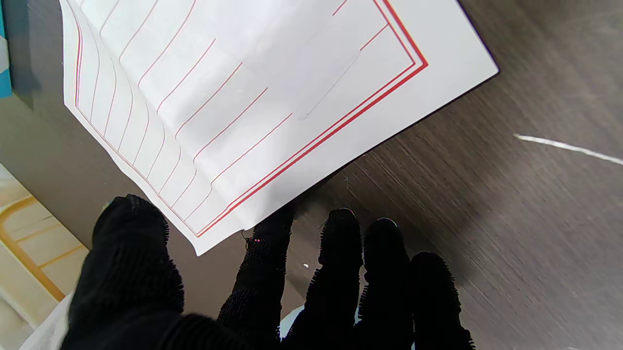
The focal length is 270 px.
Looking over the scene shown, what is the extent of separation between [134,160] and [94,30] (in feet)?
0.316

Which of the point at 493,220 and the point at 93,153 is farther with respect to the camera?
the point at 93,153

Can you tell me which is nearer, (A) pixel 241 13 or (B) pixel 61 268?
(A) pixel 241 13

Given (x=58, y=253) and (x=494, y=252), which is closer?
(x=494, y=252)

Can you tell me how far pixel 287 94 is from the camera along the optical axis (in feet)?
0.392

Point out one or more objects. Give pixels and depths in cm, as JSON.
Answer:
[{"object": "paper sheet", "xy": [272, 88], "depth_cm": 12.1}]

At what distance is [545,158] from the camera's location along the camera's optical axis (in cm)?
9.0

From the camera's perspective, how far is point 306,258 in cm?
17.8

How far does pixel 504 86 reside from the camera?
85mm

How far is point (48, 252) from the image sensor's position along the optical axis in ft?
1.288

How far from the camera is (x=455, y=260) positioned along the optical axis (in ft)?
0.415

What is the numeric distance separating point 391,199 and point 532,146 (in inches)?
2.17

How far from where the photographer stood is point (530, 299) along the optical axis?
0.390 ft

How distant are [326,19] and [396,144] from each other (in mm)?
55

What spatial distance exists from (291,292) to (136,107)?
6.84 inches

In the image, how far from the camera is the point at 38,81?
0.225m

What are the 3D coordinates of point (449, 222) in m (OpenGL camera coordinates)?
(0.065, -0.016, -0.118)

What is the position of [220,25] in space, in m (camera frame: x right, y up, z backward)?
(-0.036, 0.070, -0.115)
